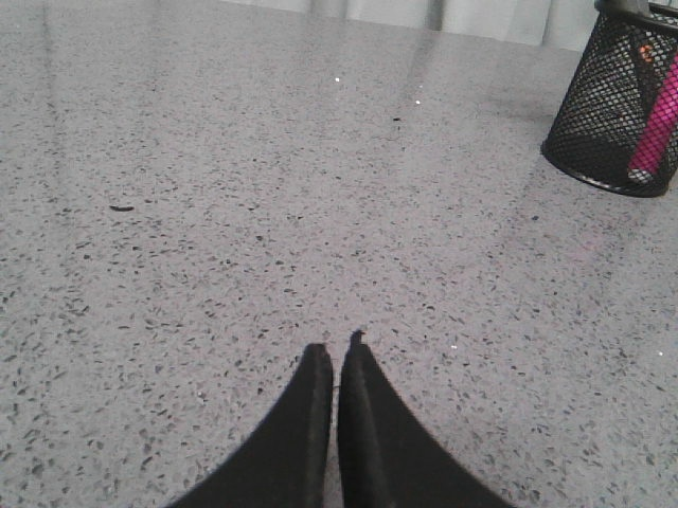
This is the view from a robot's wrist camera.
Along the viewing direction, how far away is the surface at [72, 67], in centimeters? The depth is 34.5 cm.
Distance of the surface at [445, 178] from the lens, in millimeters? 299 mm from the camera.
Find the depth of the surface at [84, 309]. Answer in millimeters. It's roughly 176 mm from the lens.
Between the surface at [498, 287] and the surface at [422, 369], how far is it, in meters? approx 0.064 m
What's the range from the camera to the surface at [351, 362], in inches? 4.0 in from the camera.
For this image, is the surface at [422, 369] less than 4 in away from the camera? no
